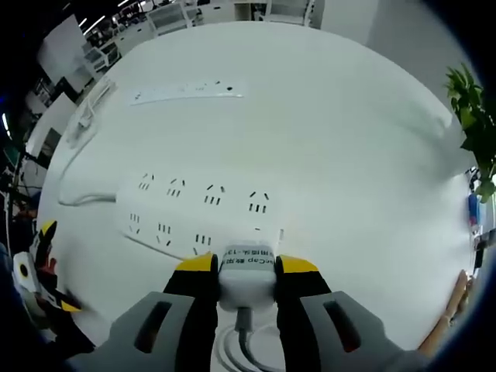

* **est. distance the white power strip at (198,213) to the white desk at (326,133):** 20.1 cm
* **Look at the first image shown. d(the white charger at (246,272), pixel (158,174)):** 15.1 cm
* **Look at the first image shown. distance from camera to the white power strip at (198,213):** 14.8 cm
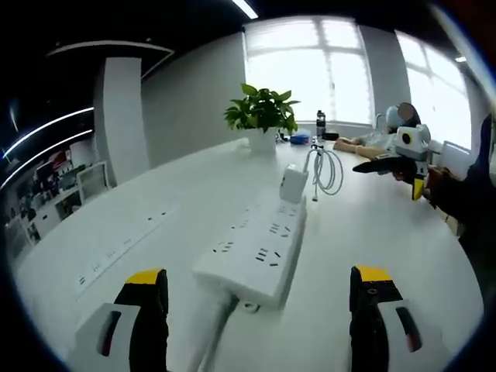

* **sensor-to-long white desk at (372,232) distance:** 19.7 cm
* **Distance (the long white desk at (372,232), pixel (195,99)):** 286.8 cm
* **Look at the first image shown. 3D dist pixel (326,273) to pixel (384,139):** 24.5 cm
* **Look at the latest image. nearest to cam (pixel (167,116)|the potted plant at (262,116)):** The potted plant at (262,116)
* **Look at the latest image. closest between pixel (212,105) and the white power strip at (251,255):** The white power strip at (251,255)
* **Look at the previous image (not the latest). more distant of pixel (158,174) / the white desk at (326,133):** The white desk at (326,133)
